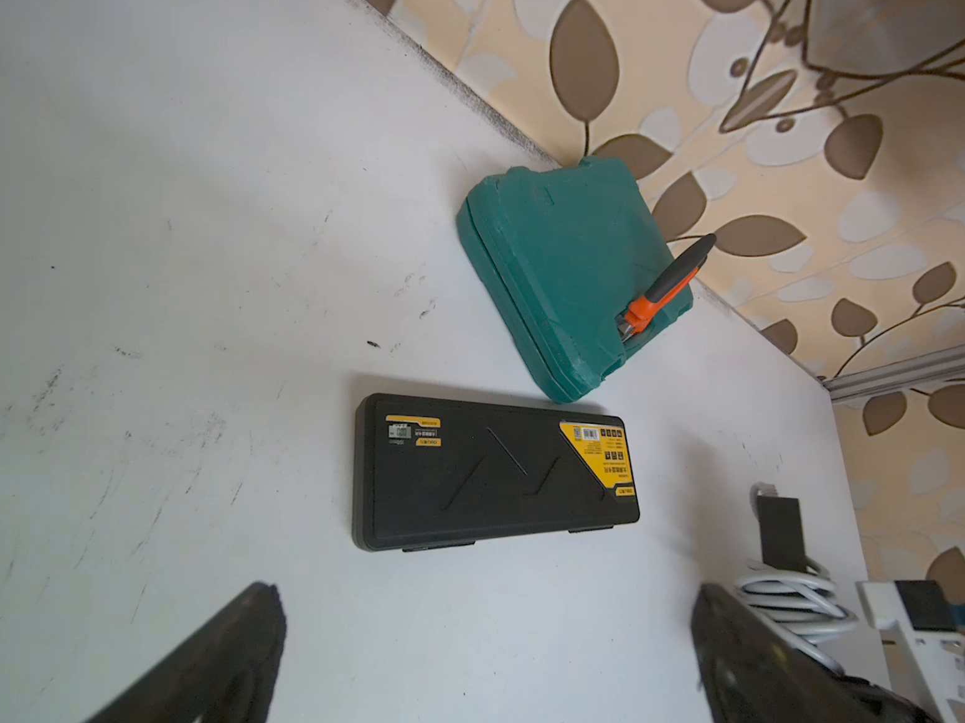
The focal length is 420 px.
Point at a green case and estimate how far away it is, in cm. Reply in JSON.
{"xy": [560, 236], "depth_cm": 36.7}
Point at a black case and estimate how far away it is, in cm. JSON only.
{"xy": [485, 475], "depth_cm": 28.9}
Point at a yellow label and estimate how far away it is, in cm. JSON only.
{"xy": [597, 441], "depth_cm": 36.1}
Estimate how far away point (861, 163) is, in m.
0.476
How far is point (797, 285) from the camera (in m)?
0.636
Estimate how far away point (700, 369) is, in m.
0.546
